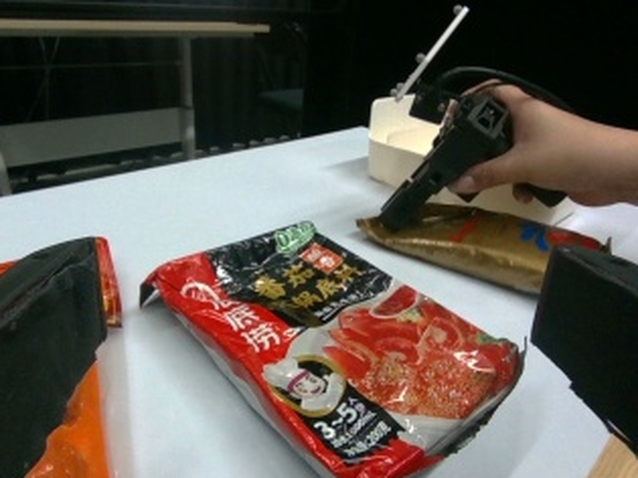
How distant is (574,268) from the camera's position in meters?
0.09

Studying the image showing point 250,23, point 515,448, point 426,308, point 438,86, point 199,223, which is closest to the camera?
point 515,448

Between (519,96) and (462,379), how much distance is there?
24.2 centimetres

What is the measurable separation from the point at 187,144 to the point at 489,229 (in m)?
1.74

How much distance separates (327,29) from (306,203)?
3.985ft

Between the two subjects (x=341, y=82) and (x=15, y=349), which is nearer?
(x=15, y=349)

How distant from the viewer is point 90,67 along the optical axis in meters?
1.80

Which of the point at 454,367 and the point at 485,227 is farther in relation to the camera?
the point at 485,227

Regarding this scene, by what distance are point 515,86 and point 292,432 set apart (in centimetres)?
32.1

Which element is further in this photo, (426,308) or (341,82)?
(341,82)

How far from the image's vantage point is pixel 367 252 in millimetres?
395

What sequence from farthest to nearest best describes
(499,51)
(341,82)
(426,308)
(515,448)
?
(341,82)
(499,51)
(426,308)
(515,448)

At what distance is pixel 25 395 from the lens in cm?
6.0

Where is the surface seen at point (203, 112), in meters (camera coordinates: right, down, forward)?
(-0.655, -0.716, 2.438)

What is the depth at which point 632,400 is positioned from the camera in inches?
2.90

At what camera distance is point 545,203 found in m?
0.40

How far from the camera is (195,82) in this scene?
233.8 cm

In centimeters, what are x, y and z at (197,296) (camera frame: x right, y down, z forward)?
(-7.9, 3.8, 28.0)

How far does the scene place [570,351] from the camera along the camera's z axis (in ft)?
0.28

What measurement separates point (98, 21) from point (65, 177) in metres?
1.21

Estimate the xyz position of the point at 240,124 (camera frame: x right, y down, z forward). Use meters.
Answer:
(-0.482, -0.692, 2.633)

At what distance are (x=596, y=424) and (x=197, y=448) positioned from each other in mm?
211

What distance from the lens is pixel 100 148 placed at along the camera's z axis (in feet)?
5.58
